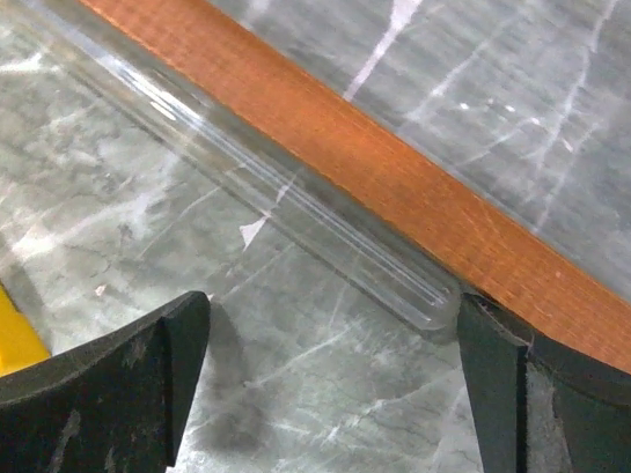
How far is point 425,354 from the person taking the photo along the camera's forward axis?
15.1cm

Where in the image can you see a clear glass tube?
(315, 215)

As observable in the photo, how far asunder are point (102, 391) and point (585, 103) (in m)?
0.150

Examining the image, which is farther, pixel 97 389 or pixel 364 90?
pixel 364 90

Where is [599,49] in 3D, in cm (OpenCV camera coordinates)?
(8.7, -5.8, 14.8)

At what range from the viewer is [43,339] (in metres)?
0.161

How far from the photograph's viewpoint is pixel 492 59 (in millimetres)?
151

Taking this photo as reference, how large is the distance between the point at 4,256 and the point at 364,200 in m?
0.115

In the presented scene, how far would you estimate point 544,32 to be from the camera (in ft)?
0.491

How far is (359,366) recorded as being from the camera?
0.501ft

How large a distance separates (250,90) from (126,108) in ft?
0.164

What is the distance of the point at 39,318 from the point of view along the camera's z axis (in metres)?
0.161

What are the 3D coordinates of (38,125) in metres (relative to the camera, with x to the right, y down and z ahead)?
(-0.086, -0.035, 0.162)

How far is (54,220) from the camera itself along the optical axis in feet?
0.529

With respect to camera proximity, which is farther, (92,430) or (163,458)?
(163,458)

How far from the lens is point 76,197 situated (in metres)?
0.161

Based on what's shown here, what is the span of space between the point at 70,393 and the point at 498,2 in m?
0.153

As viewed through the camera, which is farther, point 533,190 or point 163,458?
point 533,190
